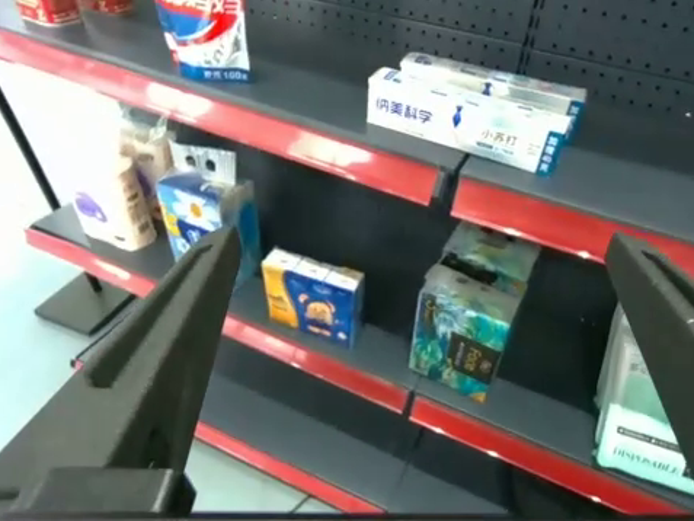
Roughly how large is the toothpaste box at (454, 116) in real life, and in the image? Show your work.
Real span ≈ 21.7 cm
Opposite edges: (369, 91), (560, 147)
Span in pixels = √((560 − 369)² + (147 − 91)²) = 199 px
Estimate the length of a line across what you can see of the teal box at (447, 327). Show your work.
Real span ≈ 13.1 cm
Opposite edges: (416, 315), (503, 350)
Span in pixels = √((503 − 416)² + (350 − 315)²) = 94 px
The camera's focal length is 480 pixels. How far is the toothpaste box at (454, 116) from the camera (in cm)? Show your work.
Distance = focal length × real span ÷ span in pixels = 480 × 21.7 ÷ 199 = 52.3 cm
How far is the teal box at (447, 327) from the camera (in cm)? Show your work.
Distance = focal length × real span ÷ span in pixels = 480 × 13.1 ÷ 94 = 66.9 cm
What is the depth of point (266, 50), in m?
0.707
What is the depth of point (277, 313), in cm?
81.6
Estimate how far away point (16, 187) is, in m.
1.809
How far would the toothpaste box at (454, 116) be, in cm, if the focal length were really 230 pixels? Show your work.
Distance = focal length × real span ÷ span in pixels = 230 × 21.7 ÷ 199 = 25.1 cm
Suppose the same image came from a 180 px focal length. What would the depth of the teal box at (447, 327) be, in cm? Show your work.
Distance = focal length × real span ÷ span in pixels = 180 × 13.1 ÷ 94 = 25.1 cm
